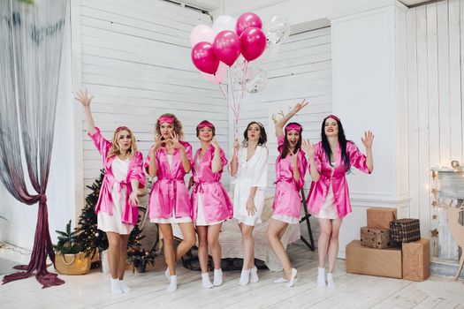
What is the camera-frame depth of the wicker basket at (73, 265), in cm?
439.5
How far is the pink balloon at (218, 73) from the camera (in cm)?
414.1
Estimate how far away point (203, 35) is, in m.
4.145
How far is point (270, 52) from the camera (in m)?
4.189
